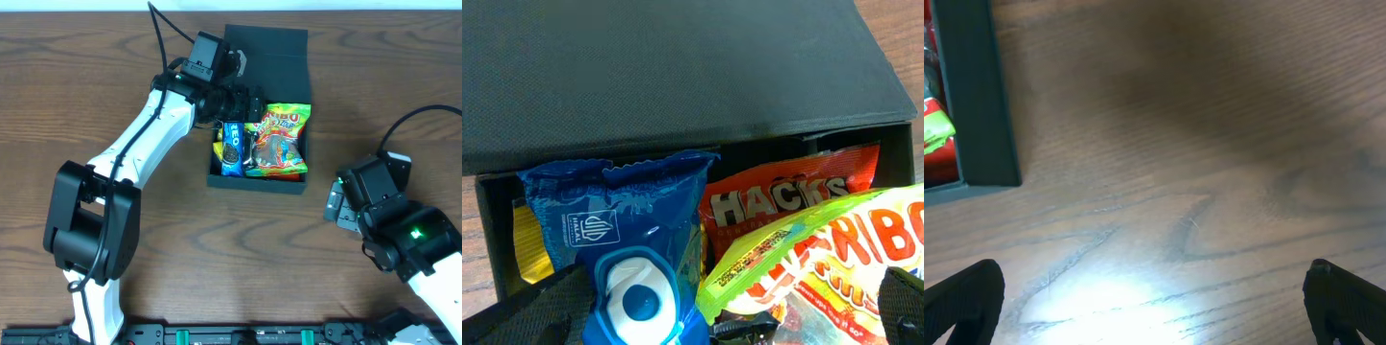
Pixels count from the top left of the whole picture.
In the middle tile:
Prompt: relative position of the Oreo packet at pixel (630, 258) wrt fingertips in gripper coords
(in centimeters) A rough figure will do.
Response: 3 centimeters to the left / 1 centimeter up / 0 centimeters back

